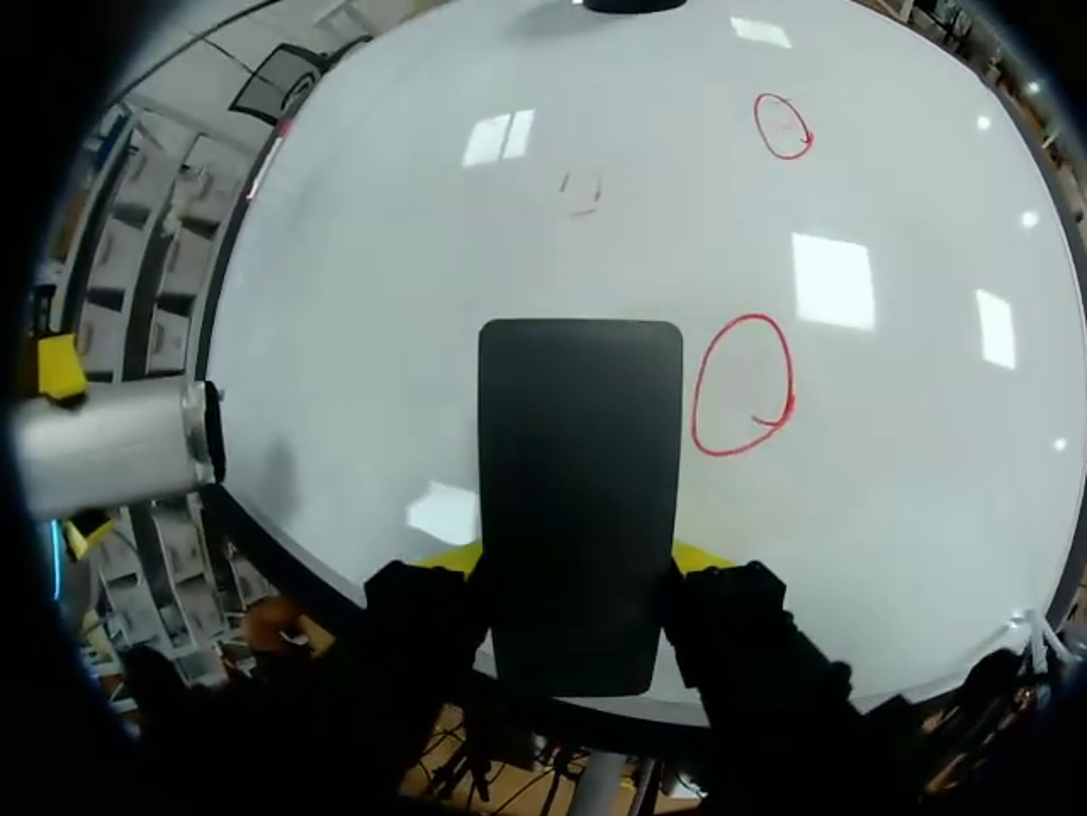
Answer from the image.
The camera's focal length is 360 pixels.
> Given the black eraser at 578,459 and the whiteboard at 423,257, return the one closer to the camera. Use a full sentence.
Comparing the black eraser at 578,459 with the whiteboard at 423,257, the nearer to the camera is the black eraser.
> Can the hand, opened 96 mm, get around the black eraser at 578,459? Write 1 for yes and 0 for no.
1
